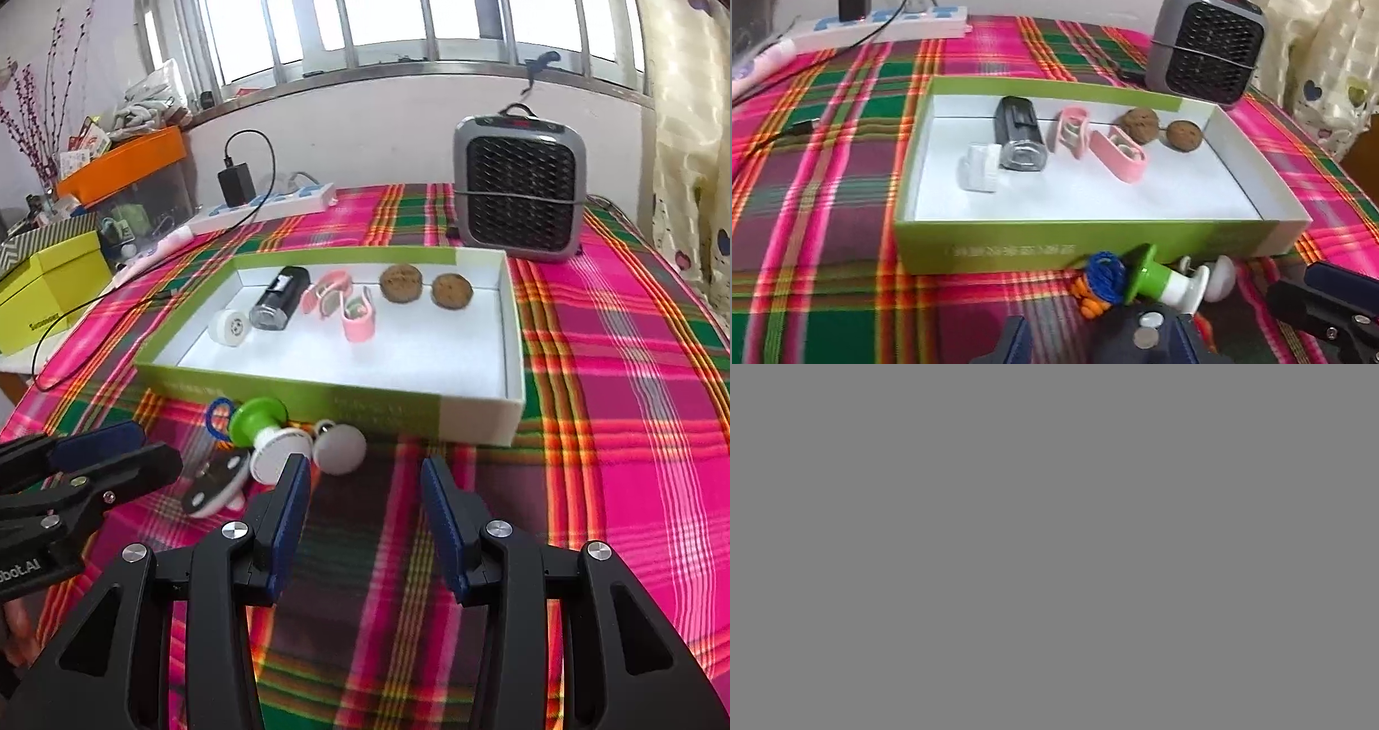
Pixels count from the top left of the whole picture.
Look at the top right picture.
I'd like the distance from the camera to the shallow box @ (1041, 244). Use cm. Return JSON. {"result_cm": 15.8}
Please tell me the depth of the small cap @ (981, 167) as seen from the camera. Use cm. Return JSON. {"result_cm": 18.4}
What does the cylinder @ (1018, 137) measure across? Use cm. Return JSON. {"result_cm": 2.9}
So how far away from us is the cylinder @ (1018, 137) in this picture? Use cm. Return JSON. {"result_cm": 21.2}
